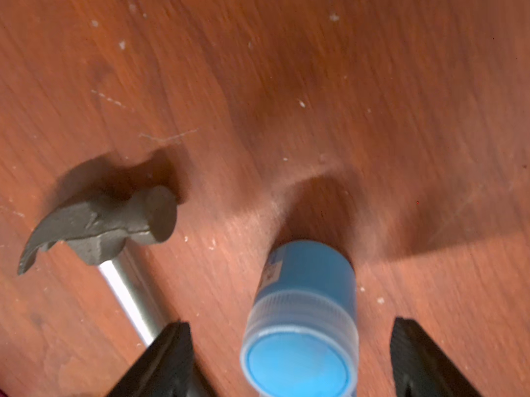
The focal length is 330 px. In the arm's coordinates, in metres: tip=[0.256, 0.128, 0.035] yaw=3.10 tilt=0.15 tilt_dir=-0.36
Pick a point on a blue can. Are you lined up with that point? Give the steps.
Blue can: at (304, 277)
Spot straight below the gripper: (295, 342)
Offset right in the image ≈ 0.001 m
Offset up in the image ≈ 0.015 m
Image right, in the arm's axes = (cos(yaw), sin(yaw)) = (cos(3.10), sin(3.10)) = (-0.999, 0.042)
Image up, in the arm's axes = (-sin(yaw), cos(yaw)) = (-0.042, -0.999)
Move = offset right × image right + offset up × image up = 0.001 × (-0.999, 0.042) + 0.015 × (-0.042, -0.999) = (-0.002, -0.015) m
Goal = tip + move = (0.256, 0.128) + (-0.002, -0.015) = (0.254, 0.113) m
Distance to move = √((-0.002)² + (-0.015)²) = 0.015 m
Lined up (within 0.02 m)? 0.015 < 0.02, so yes
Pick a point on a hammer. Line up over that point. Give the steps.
Hammer: at (104, 227)
Spot straight below the gripper: (295, 342)
Offset right in the image ≈ -0.061 m
Offset up in the image ≈ 0.023 m
Image right, in the arm's axes = (cos(yaw), sin(yaw)) = (cos(3.10), sin(3.10)) = (-0.999, 0.042)
Image up, in the arm's axes = (-sin(yaw), cos(yaw)) = (-0.042, -0.999)
Move = offset right × image right + offset up × image up = -0.061 × (-0.999, 0.042) + 0.023 × (-0.042, -0.999) = (0.060, -0.026) m
Goal = tip + move = (0.256, 0.128) + (0.060, -0.026) = (0.316, 0.102) m
Distance to move = √(0.060² + (-0.026)²) = 0.065 m
Lined up already (within 0.02 m)? 0.065 ≥ 0.02, so no
